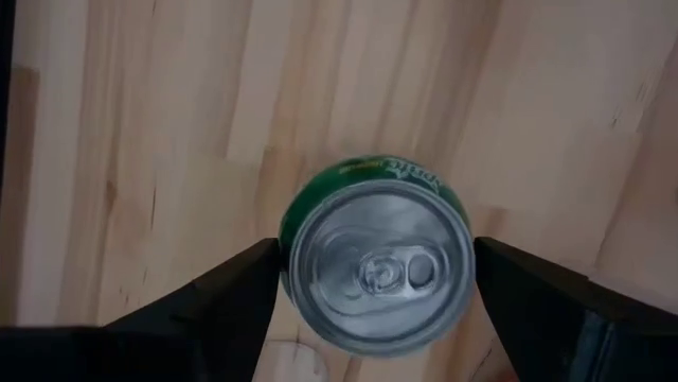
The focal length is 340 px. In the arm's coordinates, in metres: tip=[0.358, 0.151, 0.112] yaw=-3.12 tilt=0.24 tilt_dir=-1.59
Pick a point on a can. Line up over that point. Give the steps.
Can: at (377, 275)
Going straight down, the gripper lands at: (373, 254)
Offset right in the picture ≈ 0.001 m
Offset up in the picture ≈ -0.003 m
Picture right, in the arm's axes = (cos(yaw), sin(yaw)) = (cos(-3.12), sin(-3.12)) = (-1.000, -0.022)
Picture up, in the arm's axes = (-sin(yaw), cos(yaw)) = (0.022, -1.000)
Move = offset right × picture right + offset up × picture up = 0.001 × (-1.000, -0.022) + (-0.003) × (0.022, -1.000) = (-0.001, 0.003) m
New position = tip + move = (0.358, 0.151) + (-0.001, 0.003) = (0.357, 0.154) m
Length of the move = √((-0.001)² + 0.003²) = 0.003 m
Already lined up (within 0.02 m)? 0.003 < 0.02, so yes
